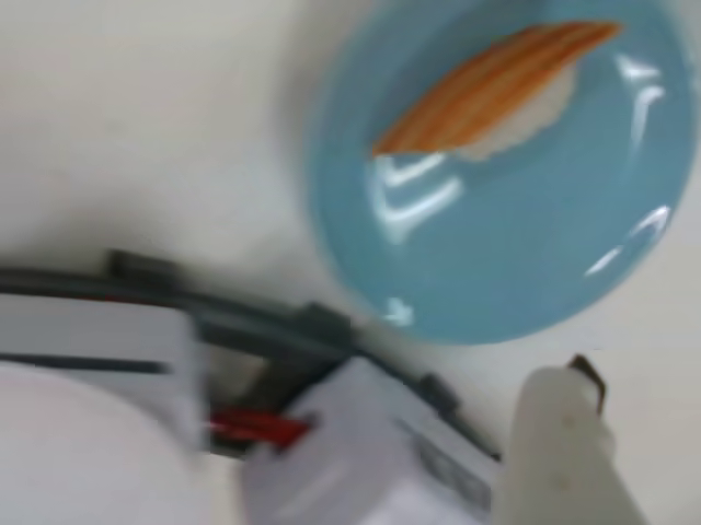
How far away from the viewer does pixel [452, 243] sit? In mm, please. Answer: 194 millimeters
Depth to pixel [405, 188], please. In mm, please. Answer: 180 millimeters
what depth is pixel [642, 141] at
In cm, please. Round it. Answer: 18 centimeters
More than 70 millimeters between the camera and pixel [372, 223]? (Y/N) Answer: Y
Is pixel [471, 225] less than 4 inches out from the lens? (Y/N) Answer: N
